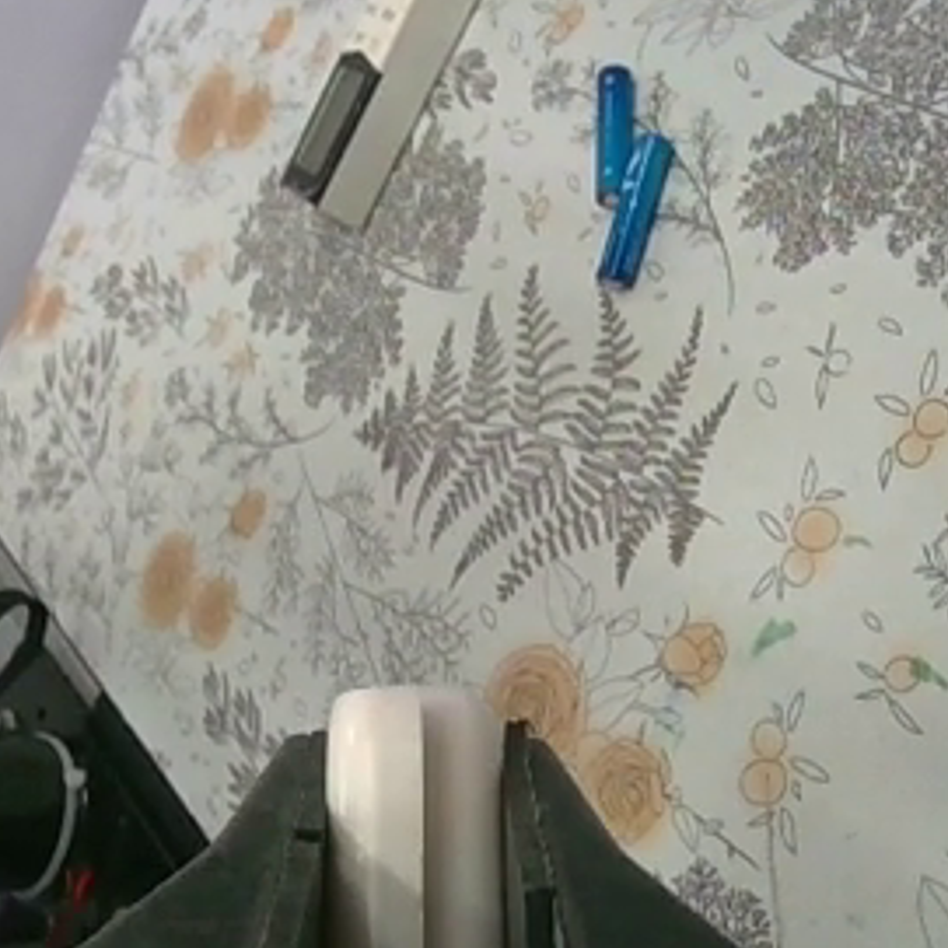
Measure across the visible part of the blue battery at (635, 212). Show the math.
Real size ≈ 4.5 cm
Opposite edges: (614, 288), (658, 134)
Apparent size = √((658 - 614)² + (288 - 134)²) = 160 px
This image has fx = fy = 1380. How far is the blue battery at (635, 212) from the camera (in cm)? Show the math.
Depth = focal length · real size / apparent size = 1380 · 4.5 / 160 = 38.8 cm
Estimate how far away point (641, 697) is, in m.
0.353
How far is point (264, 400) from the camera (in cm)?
52.3
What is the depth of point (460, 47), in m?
0.478
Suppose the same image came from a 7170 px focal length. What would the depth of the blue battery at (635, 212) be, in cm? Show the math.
Depth = focal length · real size / apparent size = 7170 · 4.5 / 160 = 201.7 cm
